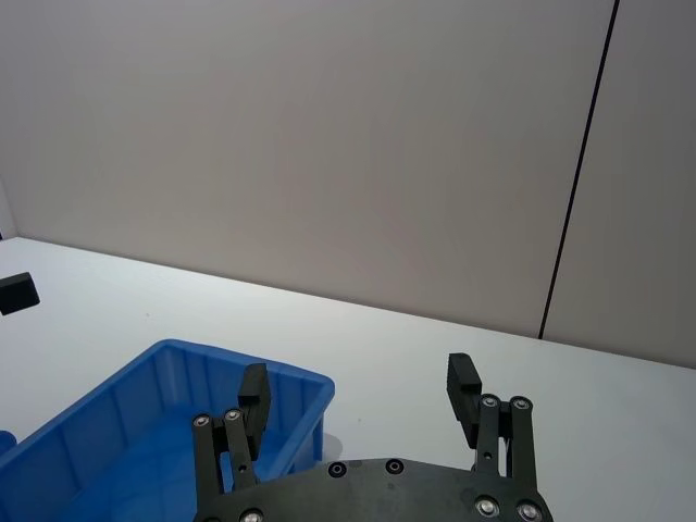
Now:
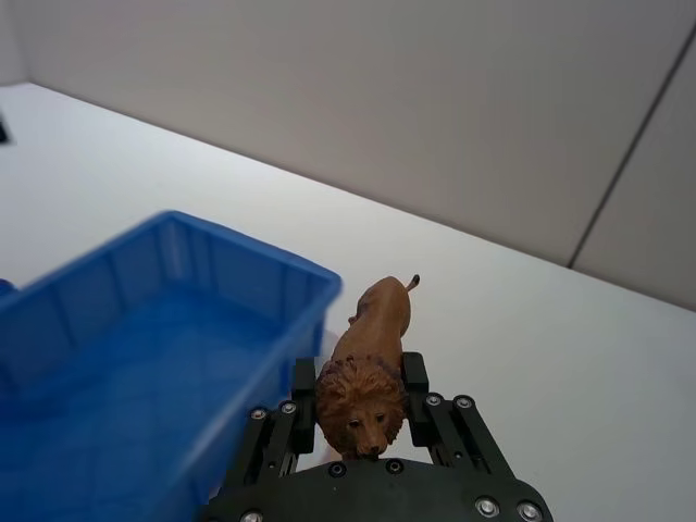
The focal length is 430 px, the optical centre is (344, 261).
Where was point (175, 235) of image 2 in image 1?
[172, 362]
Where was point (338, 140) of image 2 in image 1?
[312, 253]
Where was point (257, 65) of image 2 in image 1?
[231, 198]
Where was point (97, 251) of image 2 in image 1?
[100, 388]
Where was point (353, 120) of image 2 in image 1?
[323, 234]
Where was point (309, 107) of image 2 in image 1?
[282, 227]
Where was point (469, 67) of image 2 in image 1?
[416, 179]
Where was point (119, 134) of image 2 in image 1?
[106, 273]
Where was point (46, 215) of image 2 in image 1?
[40, 361]
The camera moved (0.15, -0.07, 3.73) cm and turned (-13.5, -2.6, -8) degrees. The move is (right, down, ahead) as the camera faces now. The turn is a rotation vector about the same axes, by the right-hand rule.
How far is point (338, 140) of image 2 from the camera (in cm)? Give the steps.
In image 1: (312, 253)
Lens distortion: small
With the camera's turn undone = (312, 253) rotated by (13.5, 2.6, 8) degrees = (340, 147)
Shift in y = 147 - 140 = 7 px, too small to triangulate
Depth ≈ 57.4 cm
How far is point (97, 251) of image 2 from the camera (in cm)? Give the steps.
In image 1: (100, 388)
Lens distortion: small
With the camera's turn undone = (100, 388) rotated by (13.5, 2.6, 8) degrees = (125, 250)
Shift in x = 125 - 97 = 28 px
Pixels from centre = 125 - 344 = -219 px
Depth = (focal length * move right - pixels from centre * move ahead) / shift = (430 * 0.15 - (-219) * 3.73) / 28 = (64.5 - (-816.87)) / 28 = 881.37 / 28 = 31.5 cm
